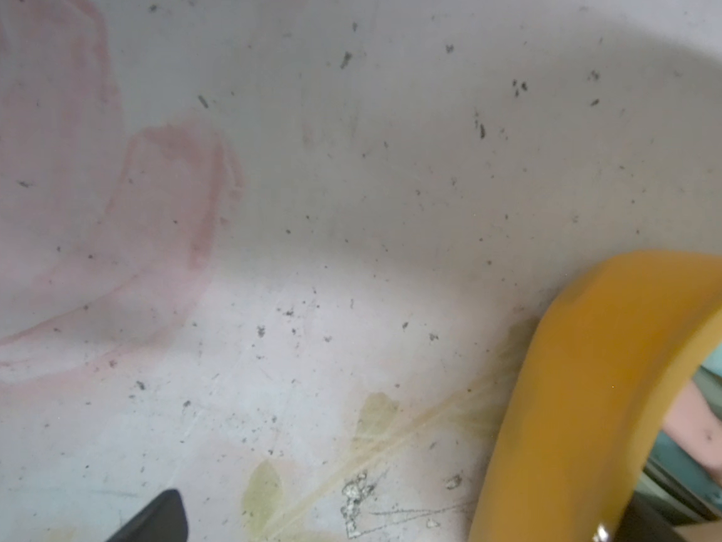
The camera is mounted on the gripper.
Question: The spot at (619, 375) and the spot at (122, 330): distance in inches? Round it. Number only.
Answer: 5

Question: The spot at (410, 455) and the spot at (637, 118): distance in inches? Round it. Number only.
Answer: 5

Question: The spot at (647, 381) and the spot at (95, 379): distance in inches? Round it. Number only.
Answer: 6

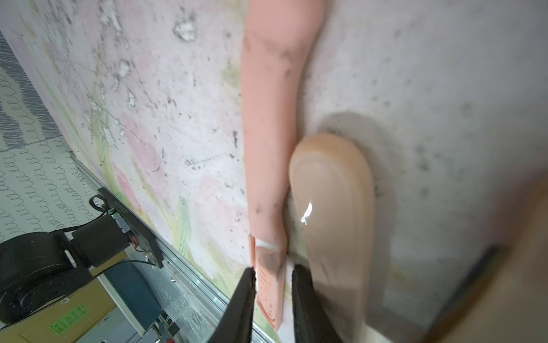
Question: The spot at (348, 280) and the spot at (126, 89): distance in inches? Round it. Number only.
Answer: 6

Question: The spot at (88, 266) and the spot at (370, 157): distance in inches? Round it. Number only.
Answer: 15

